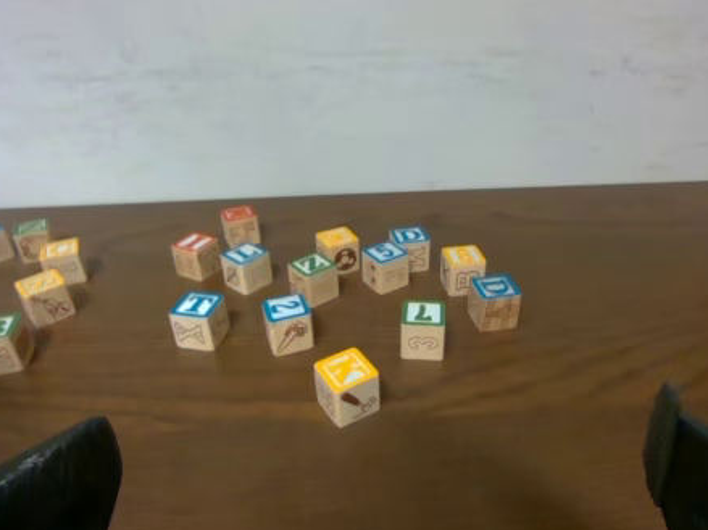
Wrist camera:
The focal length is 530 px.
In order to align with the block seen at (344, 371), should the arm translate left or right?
left
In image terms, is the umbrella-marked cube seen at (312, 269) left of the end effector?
yes
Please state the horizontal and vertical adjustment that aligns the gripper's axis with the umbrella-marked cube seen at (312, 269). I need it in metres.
0.053 left, 0.098 down
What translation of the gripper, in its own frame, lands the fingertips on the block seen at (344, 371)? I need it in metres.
0.021 left, 0.110 down, 0.186 forward
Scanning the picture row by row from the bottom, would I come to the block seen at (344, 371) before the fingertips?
no
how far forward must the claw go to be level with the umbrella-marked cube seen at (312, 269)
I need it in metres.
0.305
